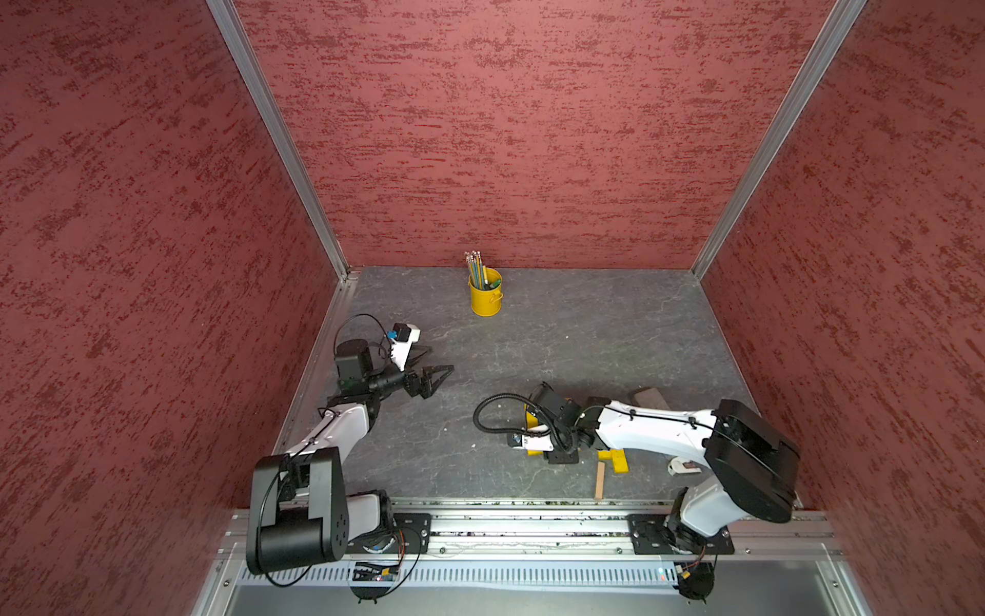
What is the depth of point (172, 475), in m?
0.630
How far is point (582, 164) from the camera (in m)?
0.973
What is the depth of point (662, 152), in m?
0.949
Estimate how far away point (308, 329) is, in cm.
106.1
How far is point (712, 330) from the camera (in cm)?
109.3
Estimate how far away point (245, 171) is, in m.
0.804
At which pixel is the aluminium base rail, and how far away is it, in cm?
(566, 538), 76.0 cm
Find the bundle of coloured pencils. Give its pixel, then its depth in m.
(478, 272), 1.043 m
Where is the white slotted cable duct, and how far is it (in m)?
(409, 573), 0.705 m
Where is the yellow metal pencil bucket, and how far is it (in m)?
(488, 303), 1.068 m
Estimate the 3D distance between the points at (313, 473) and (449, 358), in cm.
59.3
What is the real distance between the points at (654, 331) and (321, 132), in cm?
103.8
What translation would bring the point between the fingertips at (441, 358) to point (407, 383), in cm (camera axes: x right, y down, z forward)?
-5.8, 4.1, -7.7
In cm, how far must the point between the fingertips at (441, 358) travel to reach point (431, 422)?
18.1
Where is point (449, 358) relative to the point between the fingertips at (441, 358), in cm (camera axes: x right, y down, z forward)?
-0.9, 2.7, 18.2
